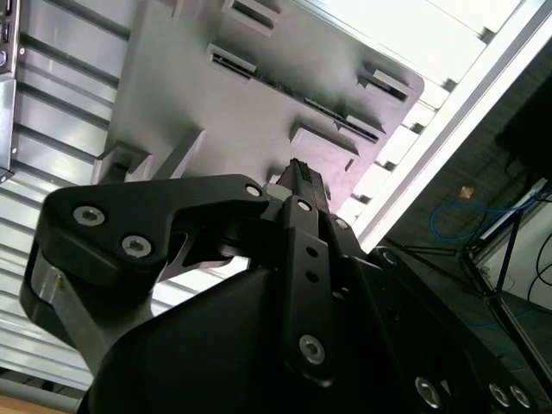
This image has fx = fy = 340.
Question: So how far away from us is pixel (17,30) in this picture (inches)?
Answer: 9.8 inches

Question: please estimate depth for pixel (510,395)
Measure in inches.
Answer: 3.2 inches

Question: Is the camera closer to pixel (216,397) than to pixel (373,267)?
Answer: Yes

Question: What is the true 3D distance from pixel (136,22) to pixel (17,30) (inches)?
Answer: 3.5 inches

